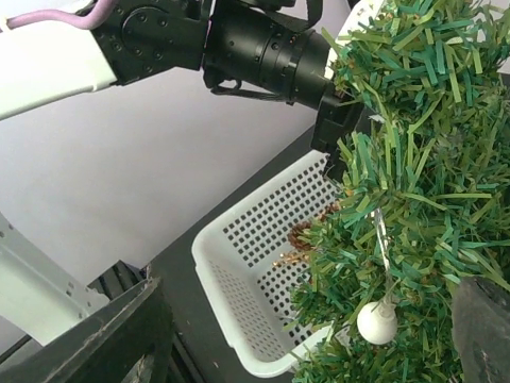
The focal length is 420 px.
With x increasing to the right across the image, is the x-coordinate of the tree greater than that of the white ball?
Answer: yes
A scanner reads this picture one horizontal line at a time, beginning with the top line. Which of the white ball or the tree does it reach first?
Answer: the tree
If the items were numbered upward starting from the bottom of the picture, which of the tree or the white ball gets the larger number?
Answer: the tree
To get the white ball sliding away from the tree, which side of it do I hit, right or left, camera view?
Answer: right
